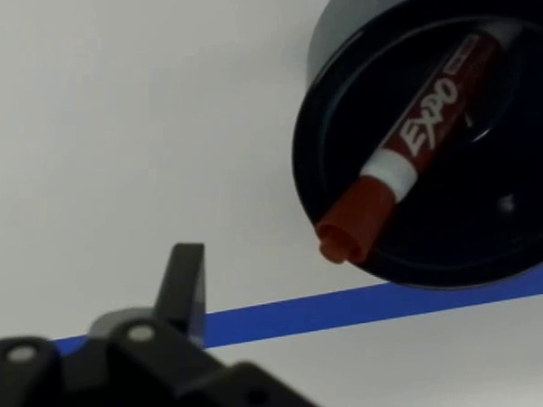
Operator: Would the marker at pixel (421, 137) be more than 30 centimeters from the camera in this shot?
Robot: No
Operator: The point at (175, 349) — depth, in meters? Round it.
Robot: 0.11 meters
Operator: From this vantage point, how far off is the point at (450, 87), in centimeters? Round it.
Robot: 23 centimeters
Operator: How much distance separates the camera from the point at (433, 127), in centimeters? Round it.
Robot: 22 centimeters
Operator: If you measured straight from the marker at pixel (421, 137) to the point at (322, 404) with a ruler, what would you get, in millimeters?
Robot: 224 millimeters
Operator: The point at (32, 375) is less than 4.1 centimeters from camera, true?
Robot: No
